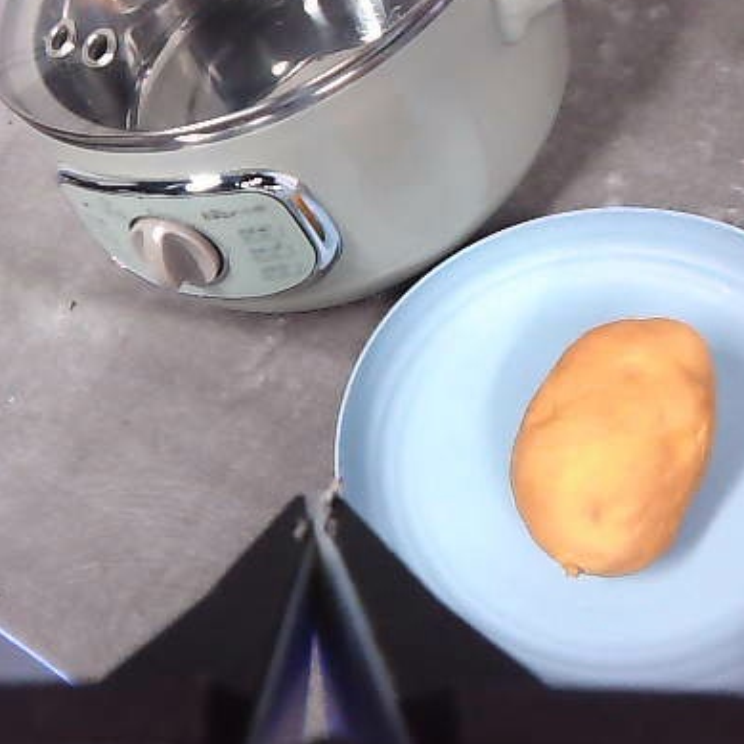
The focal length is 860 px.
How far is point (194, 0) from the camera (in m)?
0.46
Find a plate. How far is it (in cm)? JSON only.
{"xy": [456, 412], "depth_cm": 36.6}
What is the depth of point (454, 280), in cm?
37.9
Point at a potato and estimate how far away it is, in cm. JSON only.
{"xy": [616, 444], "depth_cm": 28.1}
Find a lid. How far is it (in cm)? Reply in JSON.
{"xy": [245, 0], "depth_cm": 46.7}
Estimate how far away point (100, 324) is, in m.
0.46
